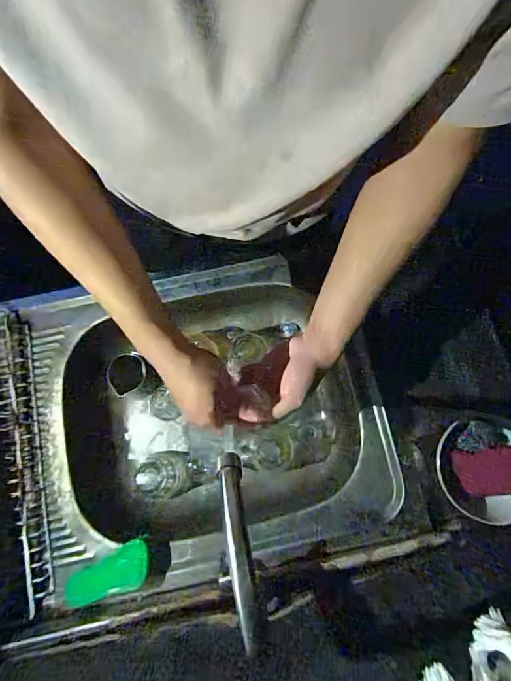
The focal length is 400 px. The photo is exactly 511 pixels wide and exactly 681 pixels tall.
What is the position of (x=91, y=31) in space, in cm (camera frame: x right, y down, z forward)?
(-9.3, -17.5, 21.7)

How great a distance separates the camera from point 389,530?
0.591 meters

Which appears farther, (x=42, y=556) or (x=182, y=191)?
(x=42, y=556)

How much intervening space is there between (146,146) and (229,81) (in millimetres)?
100

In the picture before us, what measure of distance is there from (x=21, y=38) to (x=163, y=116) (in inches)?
3.56

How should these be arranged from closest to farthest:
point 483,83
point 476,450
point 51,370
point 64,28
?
point 64,28
point 483,83
point 476,450
point 51,370

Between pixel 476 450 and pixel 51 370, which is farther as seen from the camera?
pixel 51 370

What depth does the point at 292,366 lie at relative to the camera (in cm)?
50.6

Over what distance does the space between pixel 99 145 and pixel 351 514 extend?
58.1 cm

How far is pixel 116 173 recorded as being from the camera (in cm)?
34.2

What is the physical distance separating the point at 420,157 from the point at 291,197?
12.9 cm

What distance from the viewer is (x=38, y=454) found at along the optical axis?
63.4 cm

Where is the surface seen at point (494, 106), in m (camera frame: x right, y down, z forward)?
(0.170, -0.167, 0.269)

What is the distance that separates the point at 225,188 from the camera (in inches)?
13.78

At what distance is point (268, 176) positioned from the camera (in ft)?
1.093

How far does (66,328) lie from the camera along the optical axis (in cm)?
67.2

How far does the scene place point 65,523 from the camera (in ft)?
2.040

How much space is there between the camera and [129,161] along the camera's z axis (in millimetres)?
328

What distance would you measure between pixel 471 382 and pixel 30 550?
684 millimetres

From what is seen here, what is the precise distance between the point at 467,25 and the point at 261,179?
0.180m

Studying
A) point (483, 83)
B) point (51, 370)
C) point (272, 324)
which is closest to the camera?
point (483, 83)

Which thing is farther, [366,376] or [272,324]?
[272,324]

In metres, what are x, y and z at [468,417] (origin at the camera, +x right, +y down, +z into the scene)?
(0.314, 0.111, 0.586)
